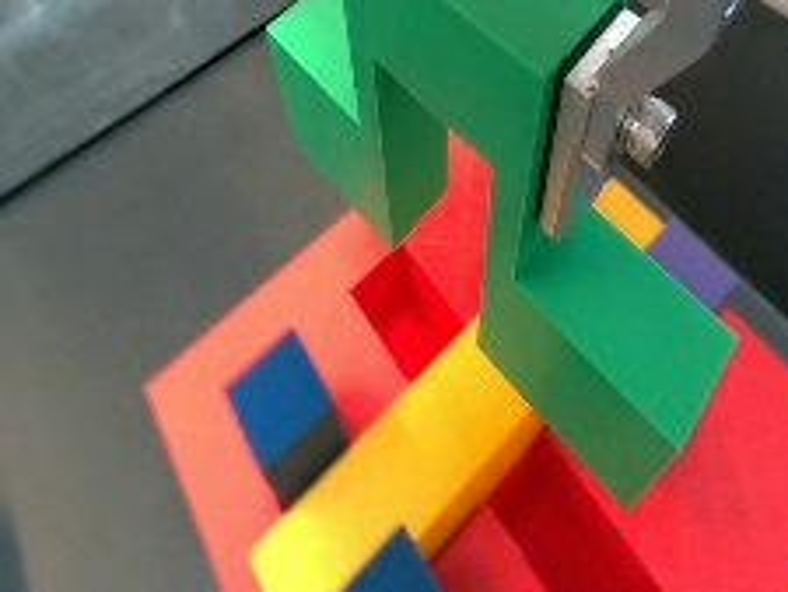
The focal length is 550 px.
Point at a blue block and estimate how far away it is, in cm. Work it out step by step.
Location: (281, 401)
Edges: (251, 369), (308, 435)
Size in the image = √((308 - 251)² + (435 - 369)²) = 87 px
Physical size ≈ 3.0 cm
Depth = focal length · physical size / size in the image = 550 · 3.0 / 87 = 19.0 cm
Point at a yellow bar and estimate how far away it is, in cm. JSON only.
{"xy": [432, 460], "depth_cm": 20.6}
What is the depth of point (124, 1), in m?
0.42
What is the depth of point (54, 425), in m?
0.31
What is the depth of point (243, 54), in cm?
45.3
